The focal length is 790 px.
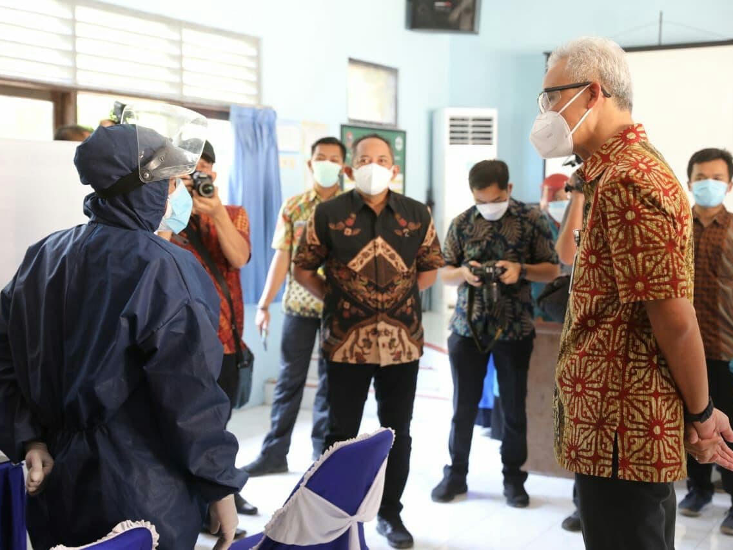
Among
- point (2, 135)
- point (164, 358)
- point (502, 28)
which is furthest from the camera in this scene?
point (502, 28)

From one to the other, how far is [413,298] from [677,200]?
4.99 ft

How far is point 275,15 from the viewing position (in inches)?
223

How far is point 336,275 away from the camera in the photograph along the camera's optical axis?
2934 millimetres

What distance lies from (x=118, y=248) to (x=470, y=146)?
243 inches

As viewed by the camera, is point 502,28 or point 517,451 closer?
point 517,451

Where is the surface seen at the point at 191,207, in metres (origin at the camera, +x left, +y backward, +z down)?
(0.54, -2.42, -0.21)

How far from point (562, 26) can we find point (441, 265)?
5129 millimetres

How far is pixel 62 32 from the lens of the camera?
4267 millimetres

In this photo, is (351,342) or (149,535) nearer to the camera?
(149,535)

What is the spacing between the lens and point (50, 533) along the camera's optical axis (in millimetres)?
1701

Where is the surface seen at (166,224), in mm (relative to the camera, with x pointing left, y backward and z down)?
(601, -2367, -153)

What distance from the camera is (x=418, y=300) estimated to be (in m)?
3.04

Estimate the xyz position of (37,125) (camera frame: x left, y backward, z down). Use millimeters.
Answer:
(1813, -4335, -825)

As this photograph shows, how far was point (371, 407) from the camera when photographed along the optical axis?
5.18 meters

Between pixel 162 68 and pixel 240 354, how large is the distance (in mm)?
2625

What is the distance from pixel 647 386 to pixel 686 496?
225 centimetres

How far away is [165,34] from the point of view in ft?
16.1

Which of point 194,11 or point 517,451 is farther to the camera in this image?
point 194,11

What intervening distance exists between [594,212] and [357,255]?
1367 millimetres

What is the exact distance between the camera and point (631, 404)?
159cm

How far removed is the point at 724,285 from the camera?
131 inches

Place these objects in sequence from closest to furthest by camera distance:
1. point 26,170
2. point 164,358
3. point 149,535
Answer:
point 149,535 → point 164,358 → point 26,170
